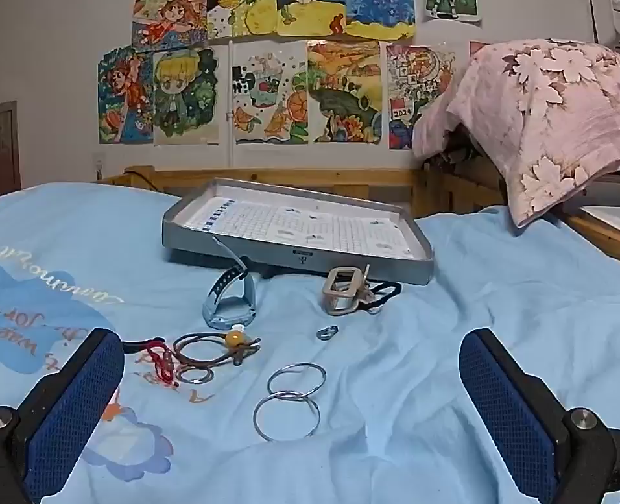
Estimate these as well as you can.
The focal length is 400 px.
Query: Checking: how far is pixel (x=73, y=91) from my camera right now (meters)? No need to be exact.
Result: around 1.31 meters
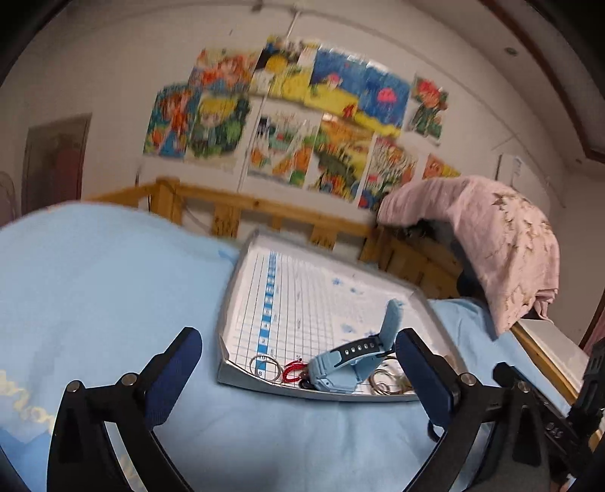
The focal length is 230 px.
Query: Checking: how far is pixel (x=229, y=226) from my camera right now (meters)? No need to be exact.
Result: around 1.00 meters
